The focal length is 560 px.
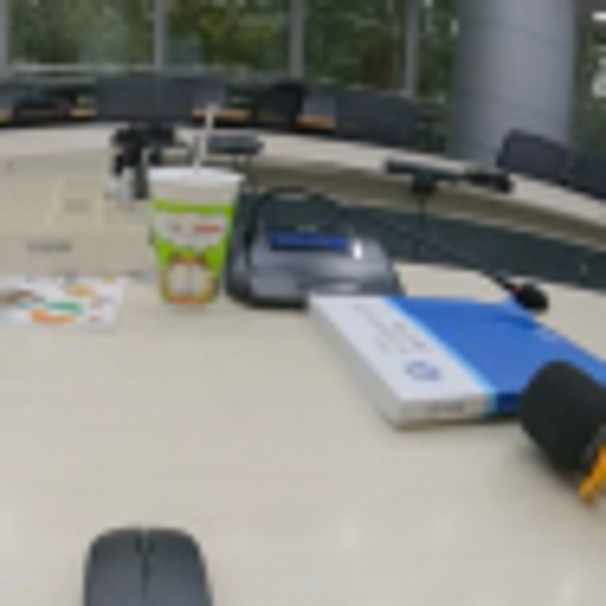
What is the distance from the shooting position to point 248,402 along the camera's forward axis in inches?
16.46

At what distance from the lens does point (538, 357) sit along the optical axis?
0.53m

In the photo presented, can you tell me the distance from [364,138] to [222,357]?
3.07 meters

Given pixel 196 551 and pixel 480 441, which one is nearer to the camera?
pixel 196 551

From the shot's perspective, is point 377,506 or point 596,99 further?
point 596,99

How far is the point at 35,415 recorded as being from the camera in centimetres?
35.6

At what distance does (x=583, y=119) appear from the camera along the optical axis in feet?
19.54

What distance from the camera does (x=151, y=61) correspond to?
4761 mm

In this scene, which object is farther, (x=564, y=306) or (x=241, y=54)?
(x=241, y=54)

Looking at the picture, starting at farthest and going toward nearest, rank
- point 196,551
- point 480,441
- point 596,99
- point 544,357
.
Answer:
1. point 596,99
2. point 544,357
3. point 480,441
4. point 196,551

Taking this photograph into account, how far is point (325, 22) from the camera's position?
202.38 inches

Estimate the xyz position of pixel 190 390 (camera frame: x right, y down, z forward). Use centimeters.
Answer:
(-8.5, 6.6, 42.1)

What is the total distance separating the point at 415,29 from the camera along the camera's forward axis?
17.718 ft

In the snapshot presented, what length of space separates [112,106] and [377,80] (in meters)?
3.73

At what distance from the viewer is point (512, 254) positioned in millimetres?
3094

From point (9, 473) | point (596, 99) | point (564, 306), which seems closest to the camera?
point (9, 473)

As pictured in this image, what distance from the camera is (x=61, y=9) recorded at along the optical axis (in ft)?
14.00

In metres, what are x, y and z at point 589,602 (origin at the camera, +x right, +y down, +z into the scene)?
(0.189, 0.165, 0.276)

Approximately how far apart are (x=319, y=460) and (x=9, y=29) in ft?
17.23

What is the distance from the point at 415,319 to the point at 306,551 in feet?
1.05

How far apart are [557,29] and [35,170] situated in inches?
164.04

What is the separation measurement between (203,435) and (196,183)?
240 millimetres

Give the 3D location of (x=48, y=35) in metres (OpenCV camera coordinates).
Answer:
(-2.078, -2.537, 4.315)
